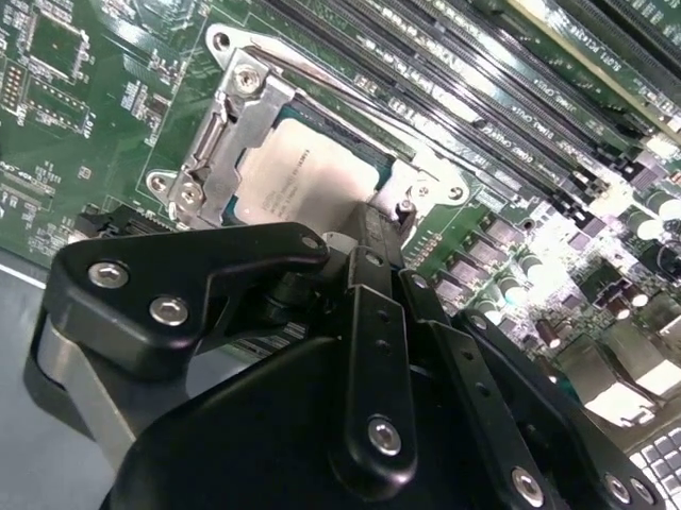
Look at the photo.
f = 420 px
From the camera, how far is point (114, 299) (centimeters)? 6.9 cm.
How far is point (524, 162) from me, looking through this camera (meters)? 0.149 m.
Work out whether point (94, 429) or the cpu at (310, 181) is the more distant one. The cpu at (310, 181).
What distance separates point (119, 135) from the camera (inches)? 5.9 in.
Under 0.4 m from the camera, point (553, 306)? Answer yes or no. Yes.
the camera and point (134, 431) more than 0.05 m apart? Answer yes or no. Yes.
